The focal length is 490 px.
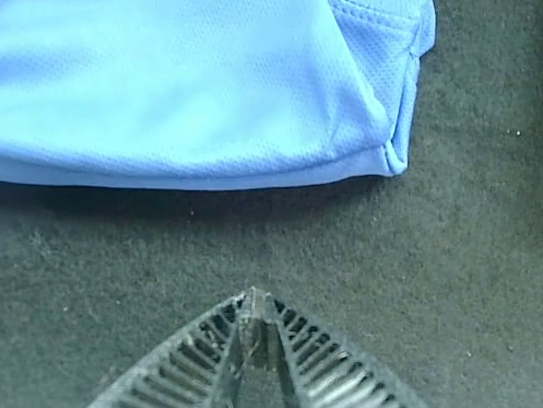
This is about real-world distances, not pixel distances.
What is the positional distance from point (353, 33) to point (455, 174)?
0.193ft

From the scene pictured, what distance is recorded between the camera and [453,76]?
0.181 m

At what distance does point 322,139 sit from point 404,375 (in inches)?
2.93

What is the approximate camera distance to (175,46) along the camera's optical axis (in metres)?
0.152

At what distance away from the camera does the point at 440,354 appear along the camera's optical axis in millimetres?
149

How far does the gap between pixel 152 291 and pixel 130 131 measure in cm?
4.7

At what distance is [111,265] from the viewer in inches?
5.88

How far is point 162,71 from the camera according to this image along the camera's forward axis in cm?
14.9

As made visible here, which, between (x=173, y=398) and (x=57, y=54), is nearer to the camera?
(x=173, y=398)

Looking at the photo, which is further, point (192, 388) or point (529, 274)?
point (529, 274)

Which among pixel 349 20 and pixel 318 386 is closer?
pixel 318 386

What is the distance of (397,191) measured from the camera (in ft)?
0.540

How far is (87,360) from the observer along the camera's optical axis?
141mm

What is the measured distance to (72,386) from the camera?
0.139 m

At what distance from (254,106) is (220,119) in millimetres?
11

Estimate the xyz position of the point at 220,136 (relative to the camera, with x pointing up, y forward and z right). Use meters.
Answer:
(0.019, 0.143, -0.015)

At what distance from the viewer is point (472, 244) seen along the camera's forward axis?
0.161 meters

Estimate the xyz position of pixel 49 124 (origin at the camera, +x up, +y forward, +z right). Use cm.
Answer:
(2.2, 14.3, -6.2)

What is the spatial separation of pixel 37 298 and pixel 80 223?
0.080 ft

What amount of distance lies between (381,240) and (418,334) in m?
0.031

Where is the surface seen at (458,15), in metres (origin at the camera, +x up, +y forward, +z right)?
(0.071, 0.189, 0.071)
